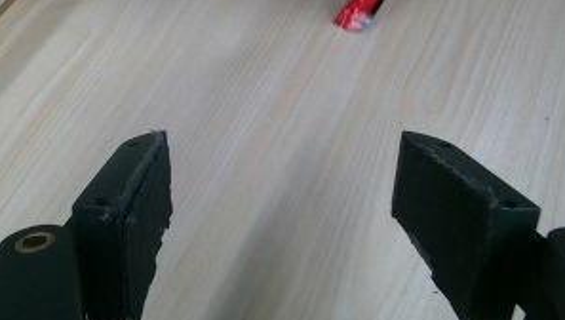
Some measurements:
<question>Is point (99, 77) set back farther from the camera than point (265, 300)?</question>
<answer>Yes.</answer>
<question>How far does point (103, 315) lie from the point of view of this shot? In cm, please.</question>
<answer>7.2 centimeters.</answer>
<question>How far is point (46, 235) from me, looking through this camera? In cm, please.</question>
<answer>6.6 centimeters.</answer>
